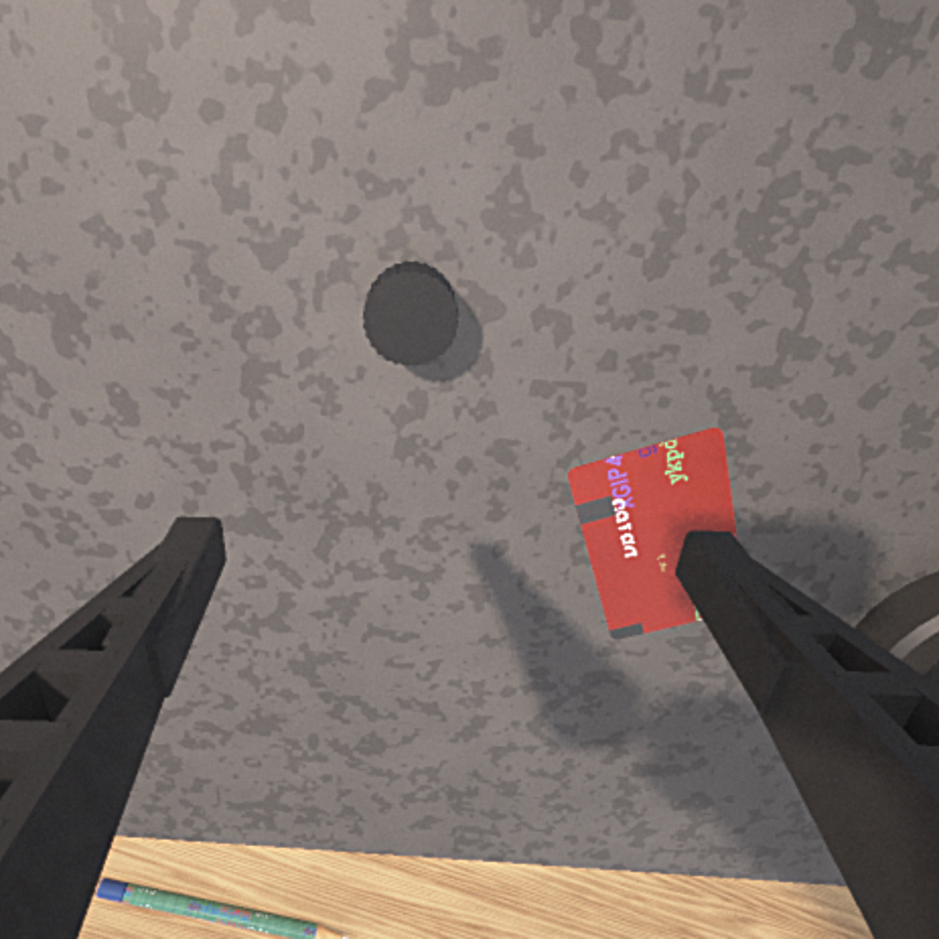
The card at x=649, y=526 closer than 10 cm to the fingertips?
Nope
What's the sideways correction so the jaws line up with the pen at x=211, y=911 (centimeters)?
Something like 11.6 cm to the left.
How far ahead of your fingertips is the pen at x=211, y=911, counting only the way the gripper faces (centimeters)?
Approx. 10.0 cm.
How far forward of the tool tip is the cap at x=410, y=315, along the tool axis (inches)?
The cap at x=410, y=315 is 3.6 in ahead.
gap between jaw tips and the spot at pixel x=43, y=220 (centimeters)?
The gap is 16.5 cm.
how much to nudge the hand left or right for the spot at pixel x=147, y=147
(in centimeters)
Something like 8.2 cm to the left.
